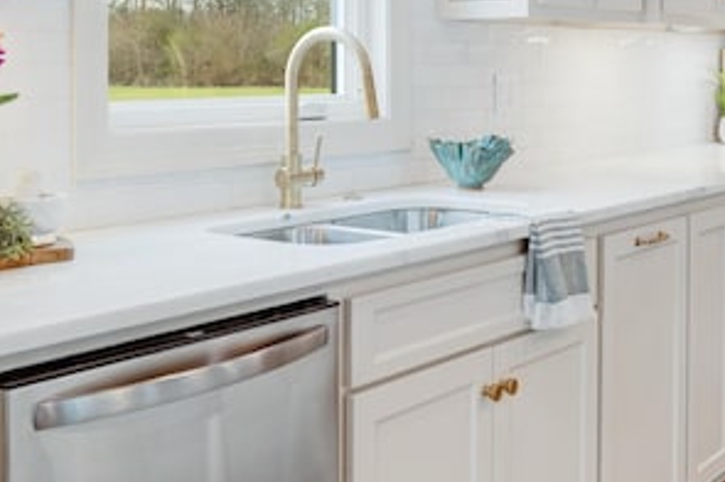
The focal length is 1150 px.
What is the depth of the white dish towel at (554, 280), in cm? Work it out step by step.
Opposite edges: (550, 218), (560, 329)
Actual size ≈ 23.5 cm
Size in pixels = sqrt((560 - 550)^2 + (329 - 218)^2) = 111 px
Distance from the camera = focal length * actual size / size in pixels = 1150 * 23.5 / 111 = 243.5 cm
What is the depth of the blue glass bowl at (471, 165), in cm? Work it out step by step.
Opposite edges: (430, 152), (514, 147)
Actual size ≈ 22.0 cm
Size in pixels = sqrt((514 - 430)^2 + (152 - 147)^2) = 84 px
Distance from the camera = focal length * actual size / size in pixels = 1150 * 22.0 / 84 = 301.2 cm
